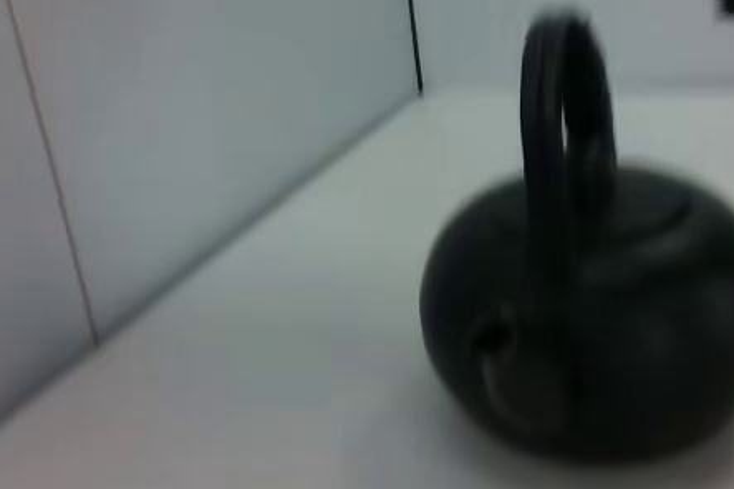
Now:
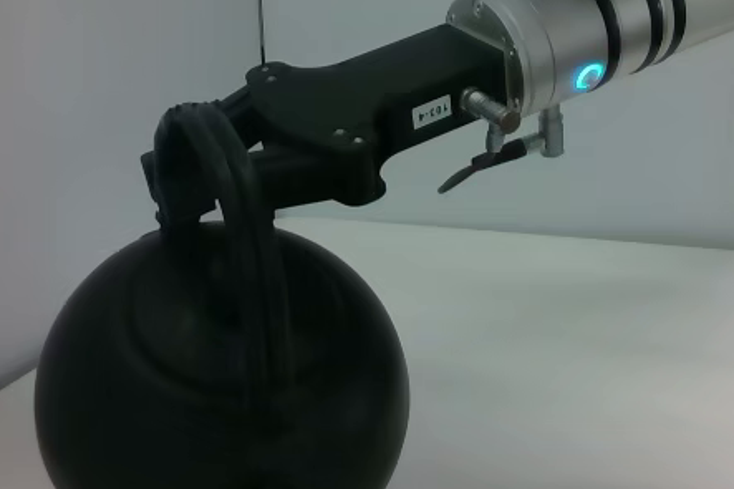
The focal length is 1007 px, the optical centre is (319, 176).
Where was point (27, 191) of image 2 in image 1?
[161, 86]
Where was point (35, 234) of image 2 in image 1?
[174, 132]
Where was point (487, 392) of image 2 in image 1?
hidden
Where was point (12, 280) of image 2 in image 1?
[155, 183]
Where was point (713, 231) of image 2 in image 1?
out of view
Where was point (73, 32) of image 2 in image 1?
out of view
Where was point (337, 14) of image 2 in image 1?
out of view
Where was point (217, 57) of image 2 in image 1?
out of view
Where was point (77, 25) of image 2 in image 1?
out of view
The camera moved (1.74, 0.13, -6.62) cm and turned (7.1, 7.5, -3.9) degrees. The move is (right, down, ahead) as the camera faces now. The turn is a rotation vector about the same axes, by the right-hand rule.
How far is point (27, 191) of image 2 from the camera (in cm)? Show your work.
Match in image 1: (161, 86)
Lens distortion: small
Without the rotation = (161, 86) rotated by (-7.1, -7.5, 3.9) degrees = (26, 195)
Parallax in y = 195 - 191 = 4 px, too small to triangulate
Estimated depth ~ 62.7 cm
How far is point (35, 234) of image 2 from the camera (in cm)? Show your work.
Match in image 1: (174, 132)
Lens distortion: small
Without the rotation = (174, 132) rotated by (-7.1, -7.5, 3.9) degrees = (35, 243)
Parallax in y = 243 - 234 = 9 px, too small to triangulate
Estimated depth ~ 63.6 cm
